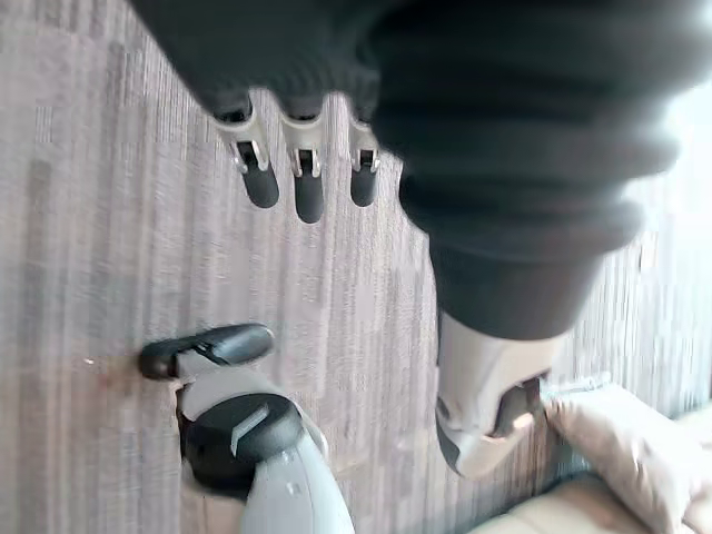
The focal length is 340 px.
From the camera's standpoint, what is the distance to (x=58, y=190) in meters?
0.448

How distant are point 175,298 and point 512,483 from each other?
107.0 cm

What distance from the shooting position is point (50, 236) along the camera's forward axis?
1.471ft

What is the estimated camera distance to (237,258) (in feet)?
1.849

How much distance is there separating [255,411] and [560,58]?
0.996 feet

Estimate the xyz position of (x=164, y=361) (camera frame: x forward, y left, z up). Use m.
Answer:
(0.497, 0.293, -0.124)

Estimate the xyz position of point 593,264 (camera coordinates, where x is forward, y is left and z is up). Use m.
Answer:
(0.064, -0.043, 0.002)

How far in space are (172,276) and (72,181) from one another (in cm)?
17.2

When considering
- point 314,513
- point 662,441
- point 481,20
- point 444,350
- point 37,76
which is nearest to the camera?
point 481,20

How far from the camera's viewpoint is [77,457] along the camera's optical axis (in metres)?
0.487

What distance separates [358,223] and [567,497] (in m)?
0.974

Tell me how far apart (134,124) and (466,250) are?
22.78 inches

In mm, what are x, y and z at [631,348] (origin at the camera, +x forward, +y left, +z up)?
(1393, -1097, -297)

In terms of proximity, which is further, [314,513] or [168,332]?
[168,332]

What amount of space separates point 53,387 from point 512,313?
0.624 meters

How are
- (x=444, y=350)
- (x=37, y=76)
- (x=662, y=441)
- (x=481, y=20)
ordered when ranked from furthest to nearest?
1. (x=662, y=441)
2. (x=37, y=76)
3. (x=444, y=350)
4. (x=481, y=20)

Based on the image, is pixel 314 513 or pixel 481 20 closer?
pixel 481 20

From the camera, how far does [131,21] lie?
0.466 m

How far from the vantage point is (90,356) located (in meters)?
0.483

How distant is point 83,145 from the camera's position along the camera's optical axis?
0.455 meters

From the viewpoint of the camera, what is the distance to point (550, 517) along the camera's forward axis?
2.845ft

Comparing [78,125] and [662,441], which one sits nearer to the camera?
[78,125]

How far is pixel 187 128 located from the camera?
20.07 inches
